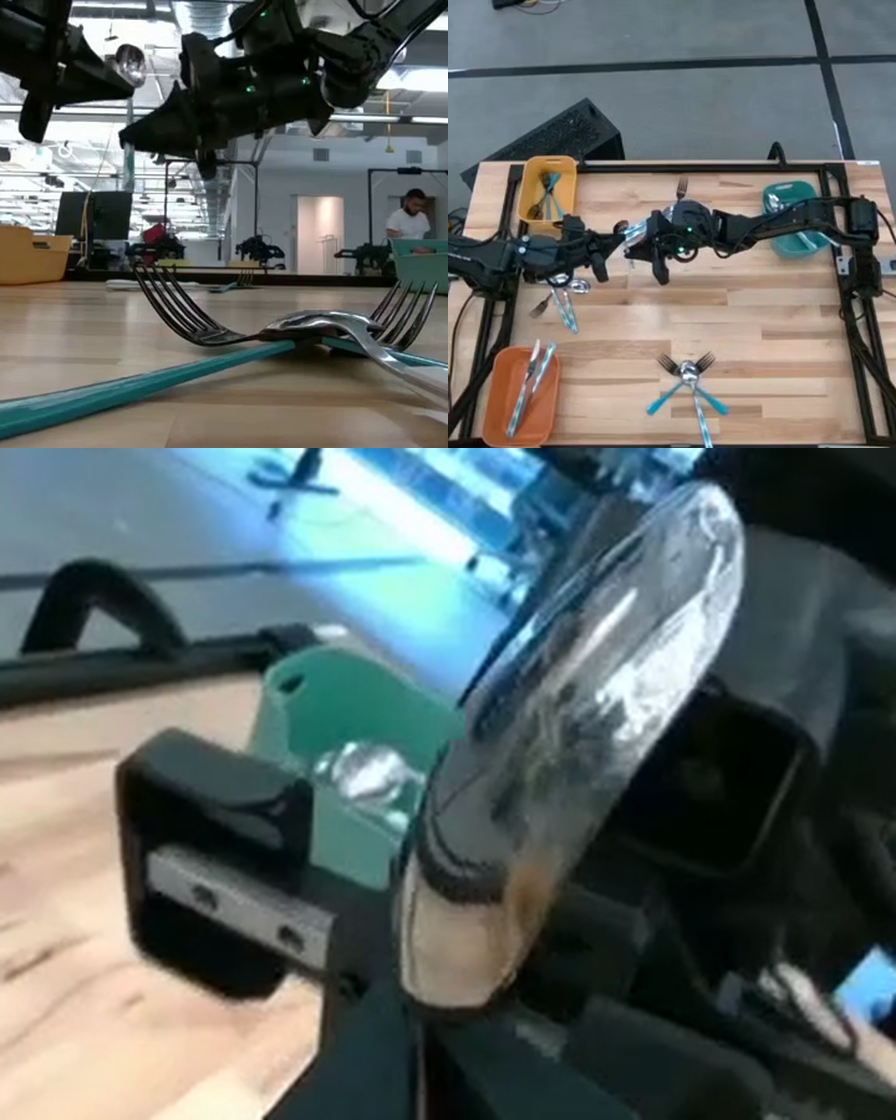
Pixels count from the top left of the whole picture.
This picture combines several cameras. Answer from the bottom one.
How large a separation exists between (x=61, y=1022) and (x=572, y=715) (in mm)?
329

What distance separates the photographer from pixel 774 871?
17.8 centimetres

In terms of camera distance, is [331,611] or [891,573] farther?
[331,611]

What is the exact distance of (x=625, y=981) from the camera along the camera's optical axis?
17.5cm

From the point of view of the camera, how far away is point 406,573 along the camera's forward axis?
455.3cm

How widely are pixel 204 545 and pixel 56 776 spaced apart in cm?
323.7

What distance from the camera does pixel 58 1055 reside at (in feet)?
1.159

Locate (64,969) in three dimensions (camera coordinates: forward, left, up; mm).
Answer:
(392, 153, -74)

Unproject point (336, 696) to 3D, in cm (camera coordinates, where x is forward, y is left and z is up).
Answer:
(62.1, 6.9, 5.2)

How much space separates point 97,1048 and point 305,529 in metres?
4.161

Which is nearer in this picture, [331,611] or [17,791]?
[17,791]

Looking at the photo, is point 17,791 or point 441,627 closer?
point 17,791

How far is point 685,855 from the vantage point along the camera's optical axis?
0.181 meters

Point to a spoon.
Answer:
(587,696)

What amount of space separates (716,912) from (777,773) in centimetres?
3.3

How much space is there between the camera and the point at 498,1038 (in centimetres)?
9.3

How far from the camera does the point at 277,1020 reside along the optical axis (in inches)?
17.26

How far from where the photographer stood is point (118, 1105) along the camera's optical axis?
0.351 meters
